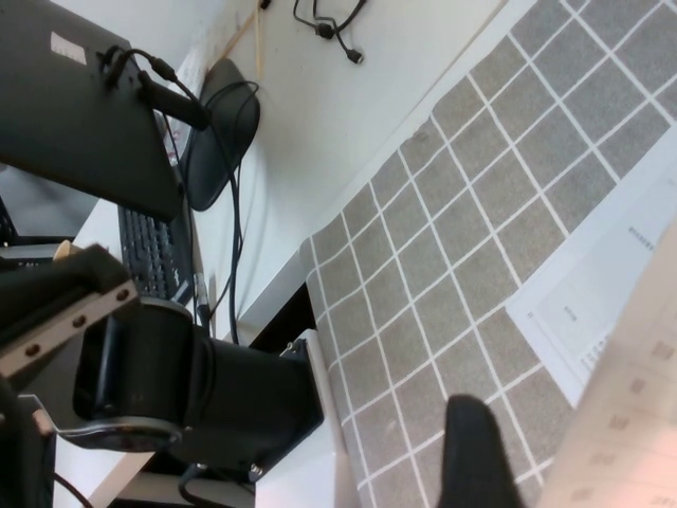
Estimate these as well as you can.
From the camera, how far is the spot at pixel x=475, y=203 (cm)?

45.0 centimetres

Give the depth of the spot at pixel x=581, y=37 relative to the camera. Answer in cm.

42.2 centimetres

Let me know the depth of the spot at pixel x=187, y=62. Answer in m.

1.066 metres

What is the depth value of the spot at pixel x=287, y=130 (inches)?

28.2 inches

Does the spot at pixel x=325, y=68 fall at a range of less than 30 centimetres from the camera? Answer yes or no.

no

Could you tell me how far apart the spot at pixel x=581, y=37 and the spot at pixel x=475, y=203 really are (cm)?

12.5 centimetres

